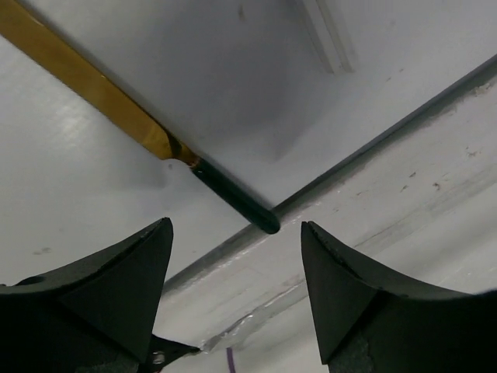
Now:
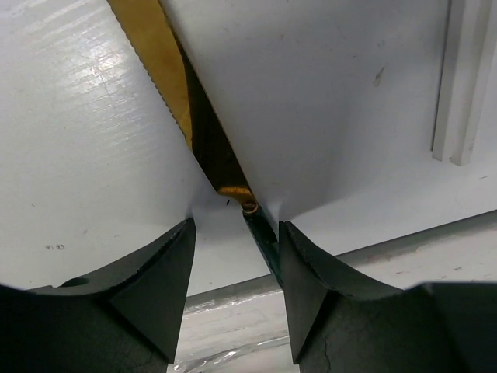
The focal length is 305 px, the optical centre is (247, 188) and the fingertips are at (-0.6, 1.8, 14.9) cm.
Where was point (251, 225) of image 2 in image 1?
[203, 179]
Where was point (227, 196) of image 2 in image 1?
[169, 159]
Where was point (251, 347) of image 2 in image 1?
[265, 309]
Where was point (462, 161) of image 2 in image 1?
[352, 66]
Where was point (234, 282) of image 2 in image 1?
[218, 244]
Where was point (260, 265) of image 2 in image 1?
[236, 218]
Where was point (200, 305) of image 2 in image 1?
[195, 276]
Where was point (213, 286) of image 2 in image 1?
[198, 254]
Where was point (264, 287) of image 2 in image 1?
[246, 242]
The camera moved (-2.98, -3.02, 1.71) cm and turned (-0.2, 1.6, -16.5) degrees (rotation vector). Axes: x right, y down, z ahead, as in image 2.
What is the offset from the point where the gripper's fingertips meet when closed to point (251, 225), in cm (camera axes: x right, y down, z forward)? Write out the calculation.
In image 1: (203, 179)
Lens distortion: small
Corrected for the turn = (203, 179) rotated by (0.2, -1.6, 16.5) degrees = (199, 165)
Parallax in y = 165 - 225 = -60 px
Pixels from centre = 165 - 188 = -23 px
Depth = (focal length * move down - pixels from centre * move ahead) / parallax = (305 * (-3.02) - (-23) * 1.71) / (-60) = (-921.1 - (-39.33)) / (-60) = -881.77 / (-60) = 14.7 cm
Right of the camera = (x - centre x) * depth / focal length = (251 - 247) * 14.7 / 305 = 0.2 cm
Down from the camera = (y - centre y) * depth / focal length = (225 - 188) * 14.7 / 305 = 1.8 cm
Offset = (right, down, depth) - fingertips = (0.2, 1.8, 14.7) - (-0.6, 1.8, 14.9) = (0.8, 0.0, -0.2) cm
If I closed now, would that point be between the fingertips? yes
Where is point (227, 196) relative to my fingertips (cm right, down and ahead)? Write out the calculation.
In image 1: (169, 159)
Lens distortion: small
Corrected for the turn = (169, 159) rotated by (0.2, -1.6, 16.5) degrees = (172, 135)
Parallax in y = 135 - 196 = -61 px
Pixels from centre = 135 - 188 = -53 px
Depth = (focal length * move down - pixels from centre * move ahead) / parallax = (305 * (-3.02) - (-53) * 1.71) / (-61) = (-921.1 - (-90.63)) / (-61) = -830.47 / (-61) = 13.6 cm
Right of the camera = (x - centre x) * depth / focal length = (227 - 247) * 13.6 / 305 = -0.9 cm
Down from the camera = (y - centre y) * depth / focal length = (196 - 188) * 13.6 / 305 = 0.4 cm
Offset = (right, down, depth) - fingertips = (-0.9, 0.4, 13.6) - (-0.6, 1.8, 14.9) = (-0.3, -1.4, -1.3) cm
If I closed now, would that point be between the fingertips? no
